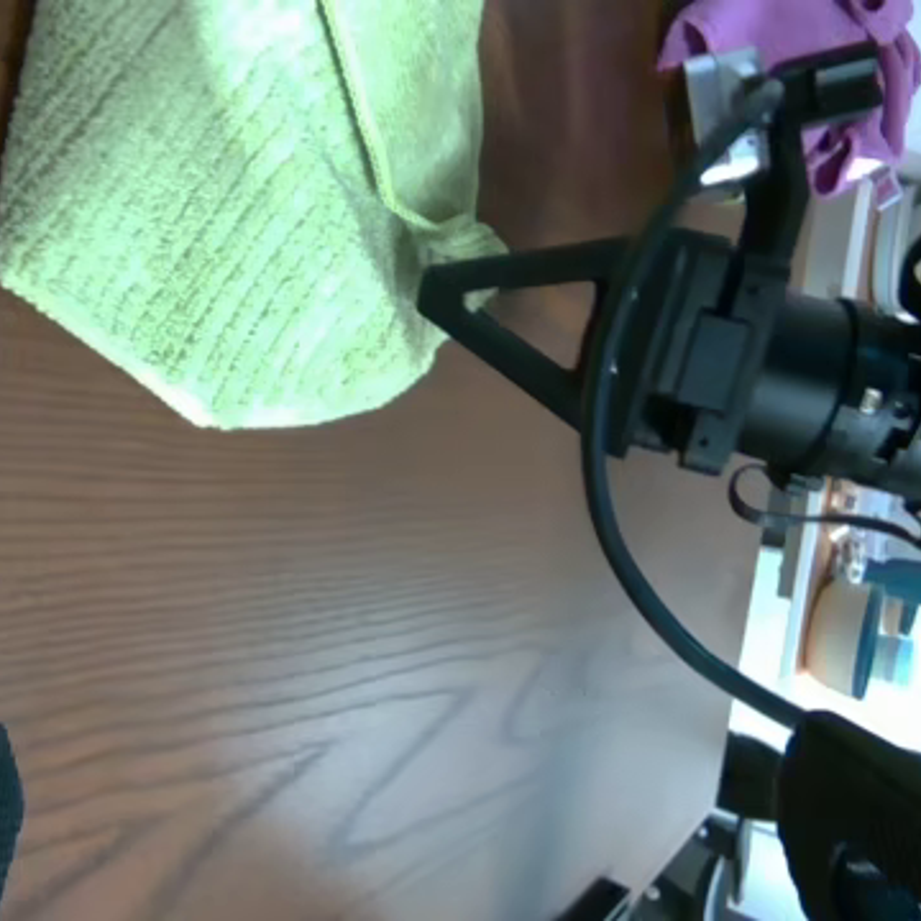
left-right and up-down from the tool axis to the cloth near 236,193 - left 3.8 cm / up 4.0 cm
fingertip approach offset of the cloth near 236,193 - 15.6 cm
